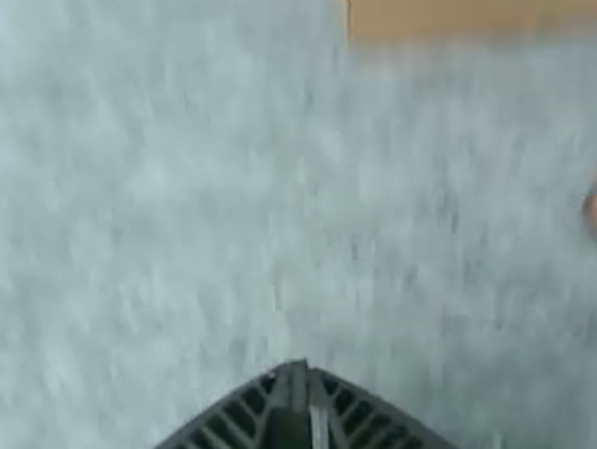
Which of point column 50, row 370 and point column 172, row 185 is at the greater distance from the camera?
point column 172, row 185
Range to point column 559, row 354? [cm]
20.4 cm
Please compare point column 134, row 198 and point column 140, row 378 and say which is nearer to the camera.
point column 140, row 378
Where along the depth axis is point column 555, row 237, counting from the camera? [cm]
22.5 cm
Depth estimate for point column 544, row 168, please. [cm]
24.0 cm
